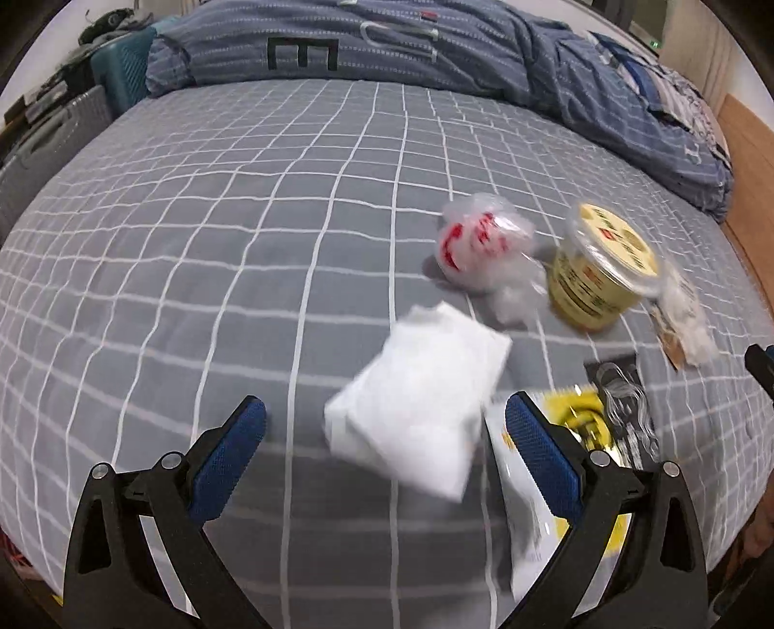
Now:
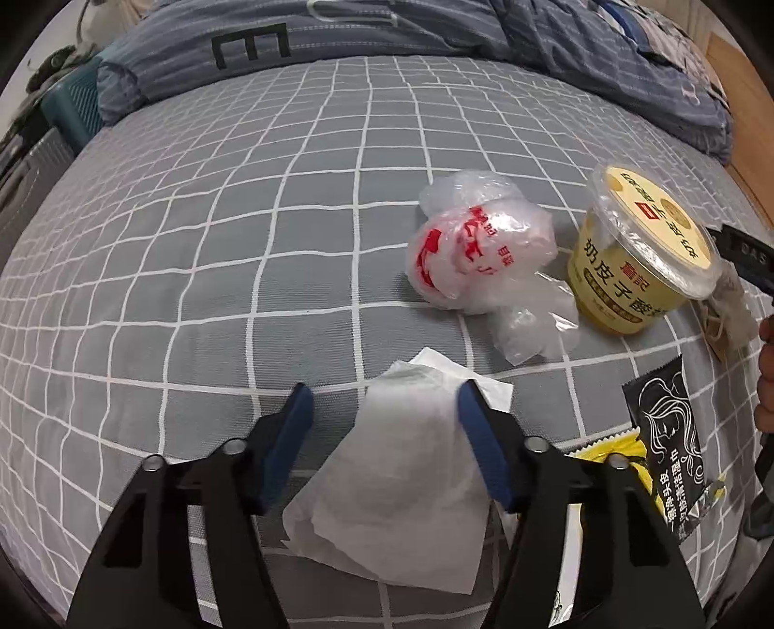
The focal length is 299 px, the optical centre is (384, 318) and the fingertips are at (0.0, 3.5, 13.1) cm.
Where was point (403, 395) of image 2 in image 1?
[424, 331]
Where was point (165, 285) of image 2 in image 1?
[230, 237]
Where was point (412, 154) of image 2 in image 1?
[438, 177]
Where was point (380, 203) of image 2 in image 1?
[412, 210]
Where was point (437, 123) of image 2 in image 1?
[459, 155]
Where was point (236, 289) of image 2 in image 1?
[297, 249]
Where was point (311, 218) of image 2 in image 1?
[359, 210]
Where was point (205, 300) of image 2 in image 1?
[268, 253]
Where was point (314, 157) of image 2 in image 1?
[361, 165]
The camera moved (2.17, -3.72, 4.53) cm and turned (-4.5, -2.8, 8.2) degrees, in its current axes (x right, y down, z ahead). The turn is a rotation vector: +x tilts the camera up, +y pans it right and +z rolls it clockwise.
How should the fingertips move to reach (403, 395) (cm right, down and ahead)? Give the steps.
Same point in image 1: (424, 331)
Lens distortion: small
With the camera's turn undone = (424, 331) rotated by (4.5, 2.8, -8.2) degrees = (439, 301)
Parallax in y = 301 - 395 = -94 px
Pixels from centre = 301 - 318 = -17 px
Depth = (focal length * move down - pixels from centre * move ahead) / parallax = (299 * (-3.72) - (-17) * 4.53) / (-94) = (-1112.28 - (-77.01)) / (-94) = -1035.27 / (-94) = 11.0 cm
Right of the camera = (x - centre x) * depth / focal length = (403 - 384) * 11.0 / 299 = 0.7 cm
Down from the camera = (y - centre y) * depth / focal length = (395 - 318) * 11.0 / 299 = 2.8 cm
Offset = (right, down, depth) - fingertips = (0.7, 2.8, 11.0) - (0.0, 3.5, 13.1) = (0.7, -0.7, -2.1) cm
If I closed now, would that point be between the fingertips? maybe
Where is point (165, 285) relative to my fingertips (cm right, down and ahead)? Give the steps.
Same point in image 1: (230, 237)
Lens distortion: too large to triangulate
Depth: about 14.1 cm
Right of the camera: about -12.9 cm
Down from the camera: about -1.9 cm
Offset = (right, down, depth) - fingertips = (-12.9, -1.9, 14.1) - (0.0, 3.5, 13.1) = (-12.9, -5.4, 1.0) cm
If I closed now, would that point be between the fingertips? no
